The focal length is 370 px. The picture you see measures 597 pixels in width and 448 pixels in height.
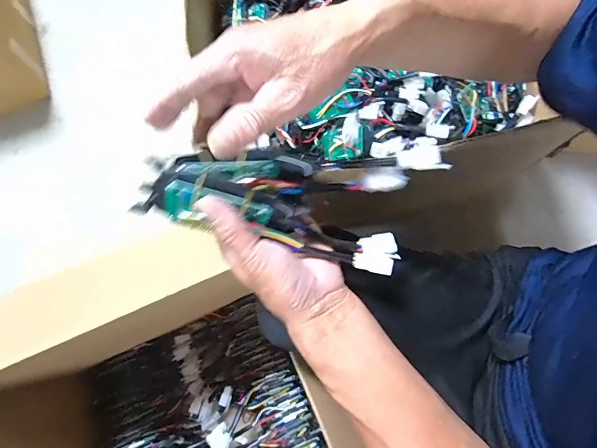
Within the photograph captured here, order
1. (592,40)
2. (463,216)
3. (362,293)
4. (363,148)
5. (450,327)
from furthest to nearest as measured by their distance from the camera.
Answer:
1. (463,216)
2. (363,148)
3. (450,327)
4. (362,293)
5. (592,40)

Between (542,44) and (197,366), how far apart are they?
0.725 m

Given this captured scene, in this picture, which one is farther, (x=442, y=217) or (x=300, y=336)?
(x=442, y=217)

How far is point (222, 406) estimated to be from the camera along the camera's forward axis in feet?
2.277

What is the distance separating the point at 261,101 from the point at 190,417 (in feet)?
2.180

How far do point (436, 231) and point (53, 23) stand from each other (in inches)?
46.39

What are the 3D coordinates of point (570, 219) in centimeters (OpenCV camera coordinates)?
(61.8, -1.4, 83.6)

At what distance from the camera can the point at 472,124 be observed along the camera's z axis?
0.577 meters

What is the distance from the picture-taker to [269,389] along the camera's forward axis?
2.350 ft

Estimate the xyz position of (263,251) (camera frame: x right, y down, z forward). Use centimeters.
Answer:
(-2.6, 2.0, 27.7)

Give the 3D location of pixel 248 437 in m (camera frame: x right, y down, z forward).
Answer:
(-0.093, 0.392, 0.713)

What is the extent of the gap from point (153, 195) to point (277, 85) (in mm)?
126

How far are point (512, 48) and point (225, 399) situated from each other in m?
0.690

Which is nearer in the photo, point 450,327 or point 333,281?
point 333,281

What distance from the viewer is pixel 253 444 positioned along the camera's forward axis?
705 millimetres

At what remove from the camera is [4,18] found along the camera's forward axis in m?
0.875

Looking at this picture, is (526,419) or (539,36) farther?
(526,419)

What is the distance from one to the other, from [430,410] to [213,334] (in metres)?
0.552

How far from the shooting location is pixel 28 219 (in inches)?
37.37

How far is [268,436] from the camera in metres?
0.708

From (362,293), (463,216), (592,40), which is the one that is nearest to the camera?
(592,40)

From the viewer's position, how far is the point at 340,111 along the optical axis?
588 millimetres

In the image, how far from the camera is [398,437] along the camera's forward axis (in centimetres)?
27.9
